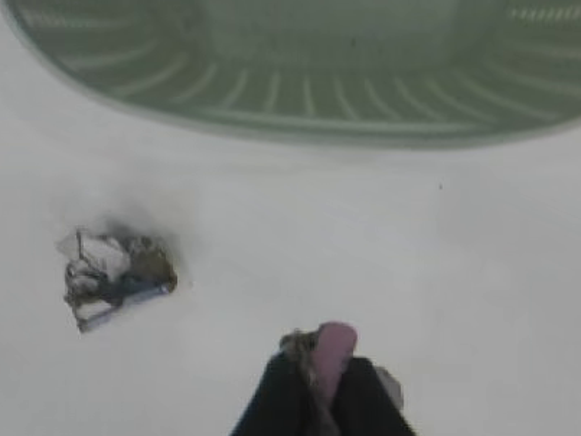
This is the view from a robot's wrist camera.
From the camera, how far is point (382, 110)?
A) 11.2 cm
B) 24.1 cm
B
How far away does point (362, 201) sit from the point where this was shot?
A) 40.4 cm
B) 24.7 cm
B
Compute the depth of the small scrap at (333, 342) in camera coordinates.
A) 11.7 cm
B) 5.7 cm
A
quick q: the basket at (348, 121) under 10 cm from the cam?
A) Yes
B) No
B
